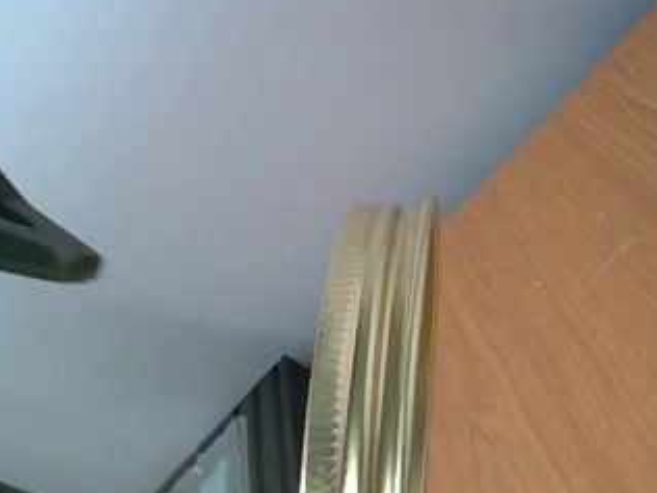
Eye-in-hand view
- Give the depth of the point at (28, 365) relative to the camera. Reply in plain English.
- It's about 71.1 cm away.
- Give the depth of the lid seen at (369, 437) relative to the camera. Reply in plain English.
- It's about 8.8 cm away.
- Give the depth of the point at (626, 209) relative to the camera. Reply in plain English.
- It's about 47.3 cm away.
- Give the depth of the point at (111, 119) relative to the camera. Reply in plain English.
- It's about 61.4 cm away.
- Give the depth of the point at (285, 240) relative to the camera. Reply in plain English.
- It's about 67.9 cm away.
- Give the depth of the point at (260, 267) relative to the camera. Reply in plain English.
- It's about 69.1 cm away.
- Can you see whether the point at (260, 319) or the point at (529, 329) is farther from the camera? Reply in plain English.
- The point at (260, 319) is further away.
